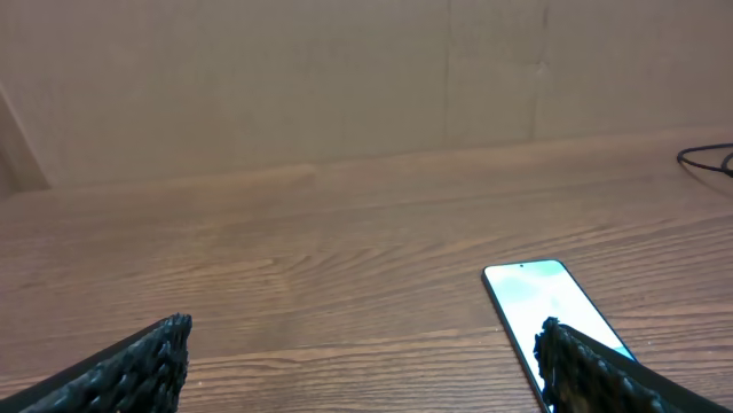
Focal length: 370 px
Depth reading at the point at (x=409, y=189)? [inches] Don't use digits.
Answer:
Twenty inches.
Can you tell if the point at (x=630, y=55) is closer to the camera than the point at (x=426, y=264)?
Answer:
Nope.
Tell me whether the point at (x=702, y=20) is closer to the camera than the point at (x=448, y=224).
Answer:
Nope.
